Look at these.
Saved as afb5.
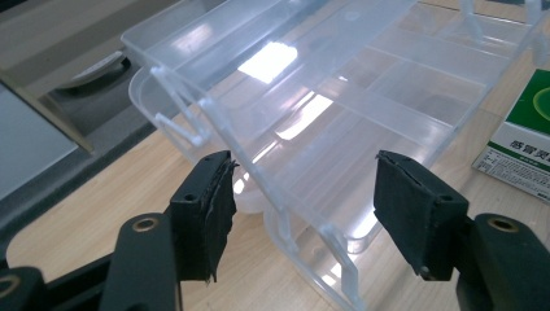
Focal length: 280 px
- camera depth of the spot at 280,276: 27.9 centimeters.
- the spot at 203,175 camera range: 8.4 centimeters.
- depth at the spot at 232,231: 31.7 centimeters.
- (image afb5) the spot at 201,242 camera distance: 7.2 centimeters.
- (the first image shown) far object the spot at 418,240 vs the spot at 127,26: The spot at 127,26.
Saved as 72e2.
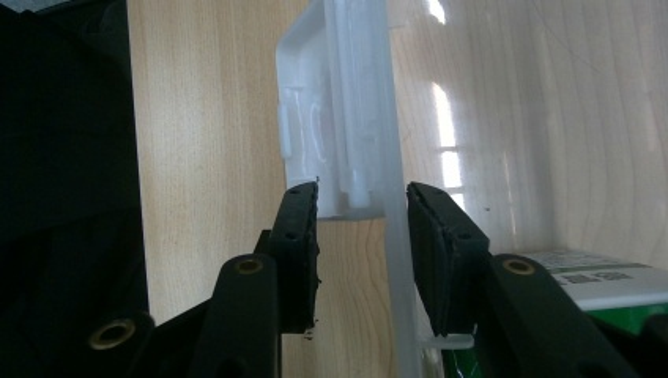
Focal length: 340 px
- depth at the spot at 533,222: 16.4 centimeters.
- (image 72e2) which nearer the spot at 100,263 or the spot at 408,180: The spot at 408,180.
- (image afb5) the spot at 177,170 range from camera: 38.3 centimeters.
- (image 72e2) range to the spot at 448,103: 17.1 centimeters.
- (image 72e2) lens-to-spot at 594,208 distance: 16.1 centimeters.
